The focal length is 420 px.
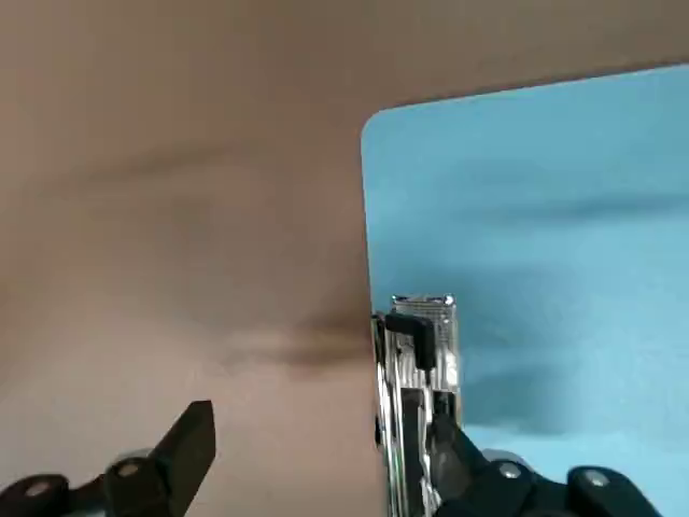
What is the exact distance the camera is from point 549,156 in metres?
0.127

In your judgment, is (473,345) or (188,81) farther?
(188,81)

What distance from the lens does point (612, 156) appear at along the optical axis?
12.1 cm

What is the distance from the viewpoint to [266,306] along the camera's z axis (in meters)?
0.168

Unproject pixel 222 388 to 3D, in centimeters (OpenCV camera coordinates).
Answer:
(-5.4, 5.6, 18.3)

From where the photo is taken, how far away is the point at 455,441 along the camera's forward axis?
111 millimetres

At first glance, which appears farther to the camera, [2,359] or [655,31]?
[2,359]

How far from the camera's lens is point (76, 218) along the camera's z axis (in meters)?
0.196

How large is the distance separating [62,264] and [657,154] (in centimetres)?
24.6

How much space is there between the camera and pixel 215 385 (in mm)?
183

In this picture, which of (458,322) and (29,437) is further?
(29,437)

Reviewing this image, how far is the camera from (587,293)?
129mm

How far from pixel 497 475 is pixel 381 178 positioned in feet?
0.312

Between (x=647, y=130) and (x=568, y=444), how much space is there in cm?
10.1

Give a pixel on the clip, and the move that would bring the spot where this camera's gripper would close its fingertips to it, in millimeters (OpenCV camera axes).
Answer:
(421, 377), offset (35, -14, -11)

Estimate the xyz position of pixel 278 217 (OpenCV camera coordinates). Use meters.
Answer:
(-0.026, -0.017, 0.160)

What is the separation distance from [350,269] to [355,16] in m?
0.087

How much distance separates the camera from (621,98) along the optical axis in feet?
0.389
